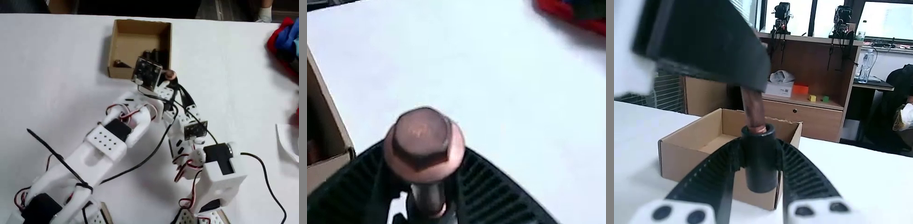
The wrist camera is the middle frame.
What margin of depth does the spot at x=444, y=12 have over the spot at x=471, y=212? Just about 36.2 centimetres.
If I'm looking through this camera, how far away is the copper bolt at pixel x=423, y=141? Somewhere near 11.3 centimetres.
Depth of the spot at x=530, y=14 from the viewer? Close to 47.3 centimetres.
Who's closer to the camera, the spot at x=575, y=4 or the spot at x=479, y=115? The spot at x=479, y=115 is the nearer one.
